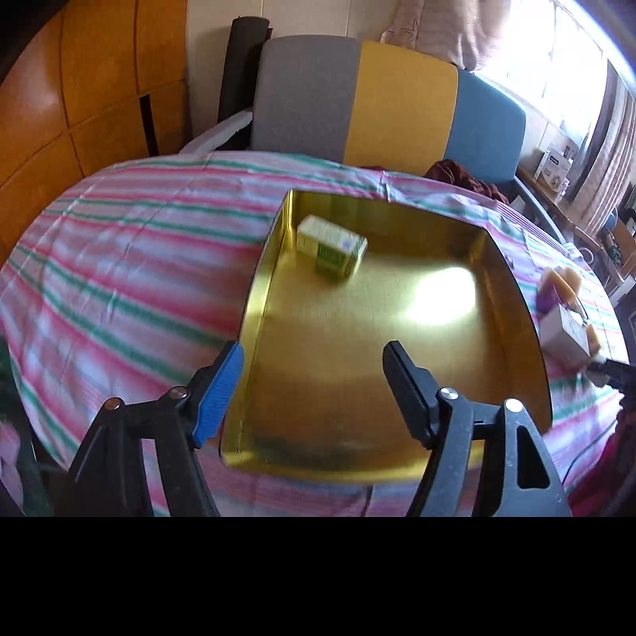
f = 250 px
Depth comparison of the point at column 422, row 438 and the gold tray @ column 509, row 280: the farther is the gold tray @ column 509, row 280.
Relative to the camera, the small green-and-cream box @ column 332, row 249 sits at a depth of 9.8 in.
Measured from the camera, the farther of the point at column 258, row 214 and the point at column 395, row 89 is the point at column 395, row 89.
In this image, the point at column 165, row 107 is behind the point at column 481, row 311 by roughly 21.4 in.
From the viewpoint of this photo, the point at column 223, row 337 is 8.3 in away.
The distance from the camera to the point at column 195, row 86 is 35.0 in.
